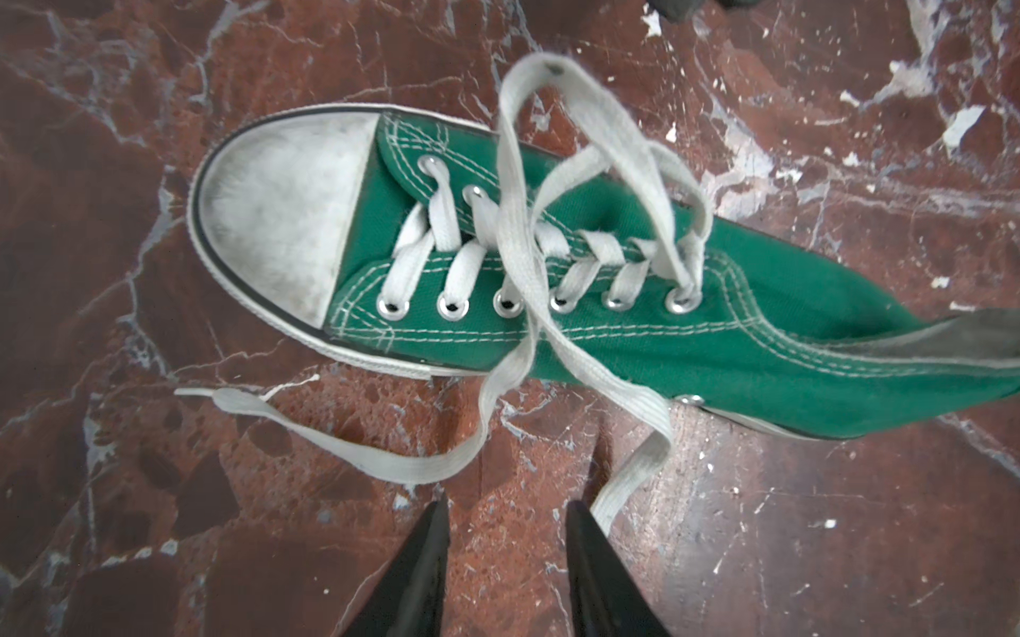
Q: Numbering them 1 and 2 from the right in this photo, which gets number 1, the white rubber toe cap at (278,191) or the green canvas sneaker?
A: the green canvas sneaker
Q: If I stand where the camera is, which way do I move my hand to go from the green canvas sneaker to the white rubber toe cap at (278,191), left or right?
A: left
